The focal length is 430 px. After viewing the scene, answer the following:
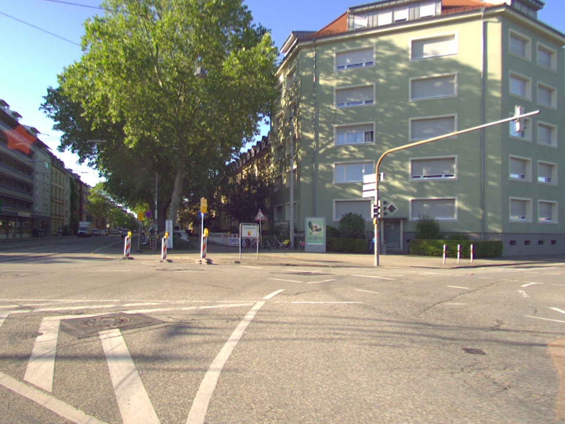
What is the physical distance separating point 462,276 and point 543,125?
28279 mm

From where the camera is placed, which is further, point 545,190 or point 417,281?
point 545,190

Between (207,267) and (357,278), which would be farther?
(207,267)

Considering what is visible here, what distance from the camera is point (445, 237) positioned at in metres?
28.7

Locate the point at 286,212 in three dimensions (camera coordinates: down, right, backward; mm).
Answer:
(43, 290, -39280)

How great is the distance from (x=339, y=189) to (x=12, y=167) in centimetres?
4921

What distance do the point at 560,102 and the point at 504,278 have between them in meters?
30.6

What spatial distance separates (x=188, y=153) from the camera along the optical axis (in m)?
31.7

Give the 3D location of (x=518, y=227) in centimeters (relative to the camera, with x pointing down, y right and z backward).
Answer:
(107, 1635, -3226)

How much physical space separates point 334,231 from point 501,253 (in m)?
11.0

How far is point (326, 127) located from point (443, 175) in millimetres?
9349

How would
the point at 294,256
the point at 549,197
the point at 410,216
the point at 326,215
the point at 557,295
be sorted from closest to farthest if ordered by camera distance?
the point at 557,295 → the point at 294,256 → the point at 326,215 → the point at 410,216 → the point at 549,197

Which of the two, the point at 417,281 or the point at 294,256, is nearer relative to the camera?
the point at 417,281

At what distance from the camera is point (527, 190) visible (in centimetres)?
3304

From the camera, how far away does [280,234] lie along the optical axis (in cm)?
3216

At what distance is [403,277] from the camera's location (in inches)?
446

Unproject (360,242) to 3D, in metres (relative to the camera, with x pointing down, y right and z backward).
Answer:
(2.06, 5.28, -30.24)

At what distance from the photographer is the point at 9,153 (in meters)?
61.0

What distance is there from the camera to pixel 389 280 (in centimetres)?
1025

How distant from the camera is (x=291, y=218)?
37.9 metres

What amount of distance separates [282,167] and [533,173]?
64.0 ft

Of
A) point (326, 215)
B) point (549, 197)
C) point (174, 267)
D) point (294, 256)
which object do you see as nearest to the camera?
point (174, 267)

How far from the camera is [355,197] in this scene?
34365 mm
